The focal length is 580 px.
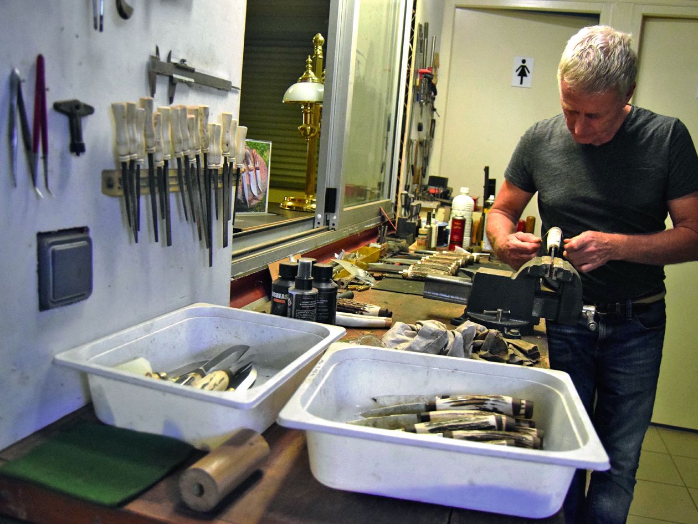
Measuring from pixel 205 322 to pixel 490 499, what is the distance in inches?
26.9

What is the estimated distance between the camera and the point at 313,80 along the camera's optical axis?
2548mm

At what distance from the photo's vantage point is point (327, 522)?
75cm

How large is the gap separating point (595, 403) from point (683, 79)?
9.01 feet

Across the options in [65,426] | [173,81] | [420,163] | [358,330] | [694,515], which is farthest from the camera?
[420,163]

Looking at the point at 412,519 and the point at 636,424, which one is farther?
the point at 636,424

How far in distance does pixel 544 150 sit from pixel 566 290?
1.98 ft

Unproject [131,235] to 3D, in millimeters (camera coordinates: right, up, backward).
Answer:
(-386, 46, -1042)

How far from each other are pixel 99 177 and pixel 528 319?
1115 mm

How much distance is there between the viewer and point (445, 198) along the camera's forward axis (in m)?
3.75

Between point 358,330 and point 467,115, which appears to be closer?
point 358,330

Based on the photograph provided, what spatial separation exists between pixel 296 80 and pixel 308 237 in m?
2.21

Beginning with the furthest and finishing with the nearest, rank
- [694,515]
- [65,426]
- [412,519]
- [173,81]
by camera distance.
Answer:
[694,515], [173,81], [65,426], [412,519]

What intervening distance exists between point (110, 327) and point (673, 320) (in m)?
3.80

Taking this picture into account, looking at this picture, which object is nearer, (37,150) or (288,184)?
(37,150)

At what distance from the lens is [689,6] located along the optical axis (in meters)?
3.60

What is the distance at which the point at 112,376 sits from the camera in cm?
86

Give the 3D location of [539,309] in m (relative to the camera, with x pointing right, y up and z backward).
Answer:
(0.51, -0.13, -1.54)

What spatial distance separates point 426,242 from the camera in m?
3.07

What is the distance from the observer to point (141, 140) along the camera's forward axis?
995mm

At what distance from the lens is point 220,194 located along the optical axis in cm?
128

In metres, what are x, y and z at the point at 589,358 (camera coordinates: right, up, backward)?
(0.78, -0.31, -1.86)

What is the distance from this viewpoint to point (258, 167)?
198cm
